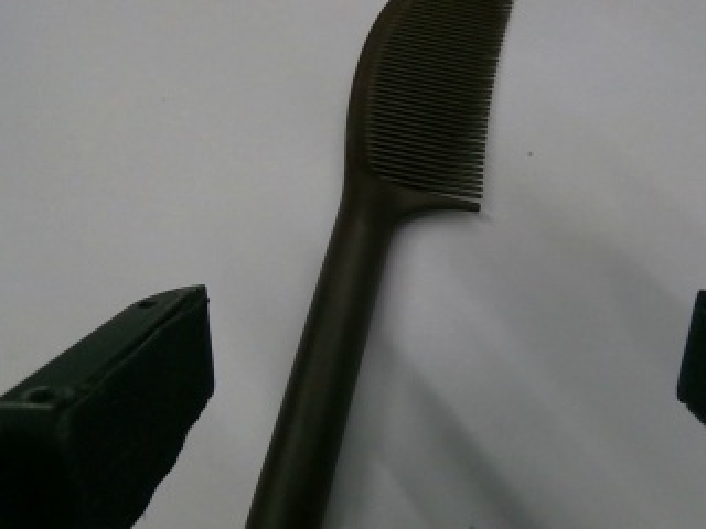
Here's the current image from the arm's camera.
(1) What depth does the camera see the spot at pixel [592, 300] at (centimeters)?
Solution: around 14 centimetres
(2) What's the camera depth reading for the spot at pixel [682, 29] (centimeters)?
Solution: around 17 centimetres
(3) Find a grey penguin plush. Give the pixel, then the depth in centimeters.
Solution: no grey penguin plush visible
